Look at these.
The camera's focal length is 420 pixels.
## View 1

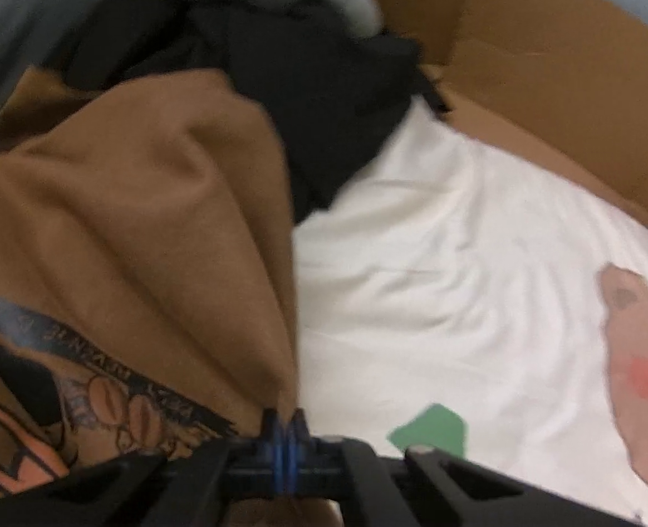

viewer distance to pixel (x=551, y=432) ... 225 millimetres
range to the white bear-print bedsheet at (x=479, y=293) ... 282 millimetres
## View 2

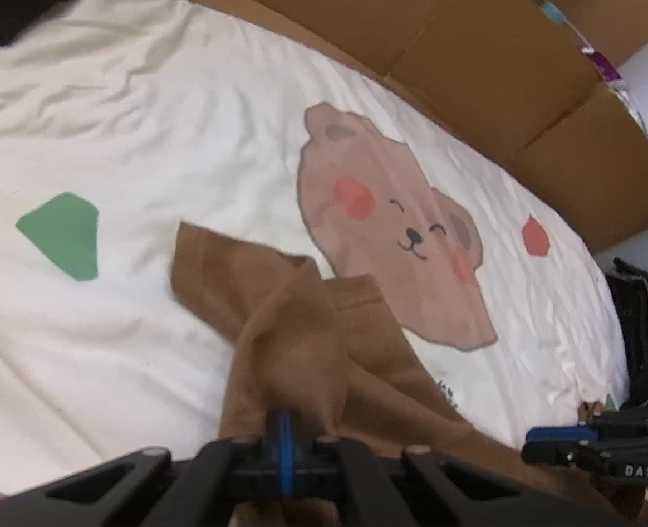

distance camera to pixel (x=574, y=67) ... 428 millimetres
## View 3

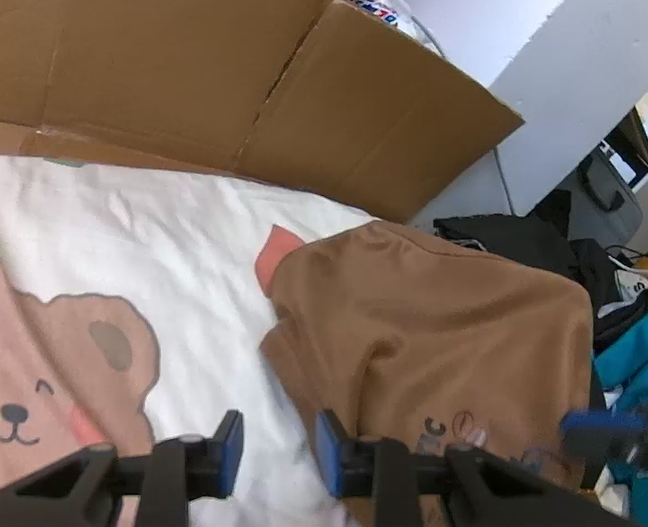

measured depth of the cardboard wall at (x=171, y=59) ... 335 millimetres
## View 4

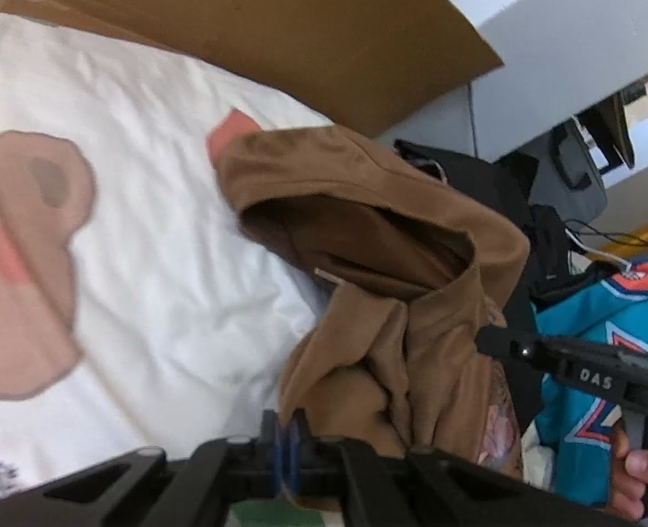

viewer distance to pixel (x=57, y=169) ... 215 millimetres
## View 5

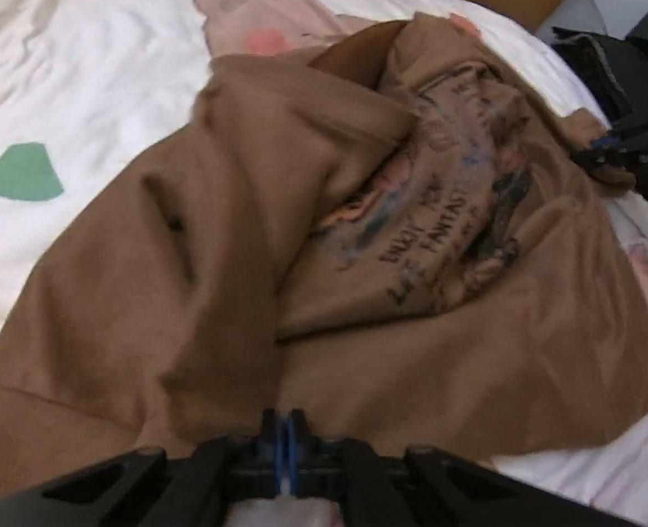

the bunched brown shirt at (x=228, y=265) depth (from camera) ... 161 millimetres
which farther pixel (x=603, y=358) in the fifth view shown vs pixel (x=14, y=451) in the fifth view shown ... Pixel (x=603, y=358) in the fifth view shown
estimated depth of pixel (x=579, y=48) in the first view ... 396 millimetres
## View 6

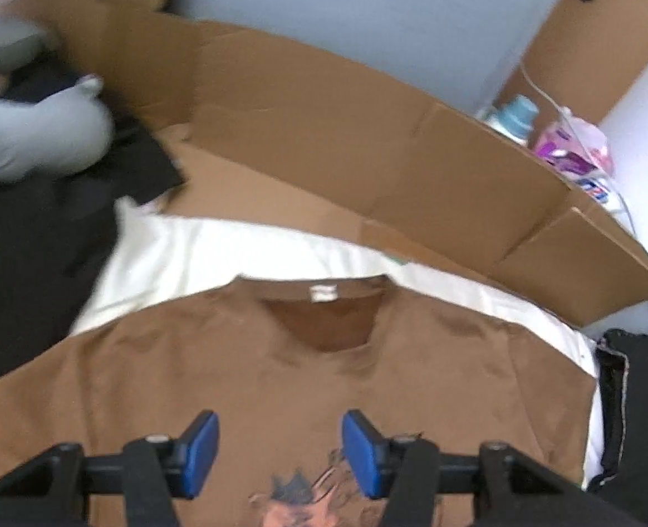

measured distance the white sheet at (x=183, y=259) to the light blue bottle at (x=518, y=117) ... 467 millimetres
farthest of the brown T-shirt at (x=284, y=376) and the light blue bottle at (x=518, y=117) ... The light blue bottle
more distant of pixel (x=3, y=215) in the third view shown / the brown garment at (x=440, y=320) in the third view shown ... The brown garment at (x=440, y=320) in the third view shown
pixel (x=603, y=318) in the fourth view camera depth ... 488 millimetres
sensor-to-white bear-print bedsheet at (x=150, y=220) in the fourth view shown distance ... 250 millimetres
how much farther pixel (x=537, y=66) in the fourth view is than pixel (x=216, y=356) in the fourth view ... 211 millimetres
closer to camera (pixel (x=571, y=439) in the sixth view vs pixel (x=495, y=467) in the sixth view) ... Pixel (x=495, y=467) in the sixth view
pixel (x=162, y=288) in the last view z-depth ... 427 millimetres
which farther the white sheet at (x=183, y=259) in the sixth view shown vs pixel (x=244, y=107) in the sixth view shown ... Pixel (x=244, y=107) in the sixth view shown
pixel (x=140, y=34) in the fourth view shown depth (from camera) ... 352 millimetres
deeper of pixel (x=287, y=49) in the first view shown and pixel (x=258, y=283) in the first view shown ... Pixel (x=287, y=49) in the first view shown
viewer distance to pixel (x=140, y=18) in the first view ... 289 millimetres
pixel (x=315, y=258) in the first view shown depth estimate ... 271 millimetres
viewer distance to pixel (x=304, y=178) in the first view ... 281 millimetres
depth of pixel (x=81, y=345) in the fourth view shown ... 182 millimetres
